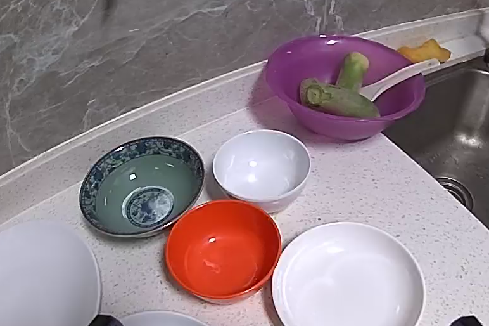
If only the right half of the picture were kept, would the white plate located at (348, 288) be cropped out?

no

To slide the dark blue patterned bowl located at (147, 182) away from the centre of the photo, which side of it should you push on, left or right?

right

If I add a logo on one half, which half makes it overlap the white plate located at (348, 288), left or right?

right

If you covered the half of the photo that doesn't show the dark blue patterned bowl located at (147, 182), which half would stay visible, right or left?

left

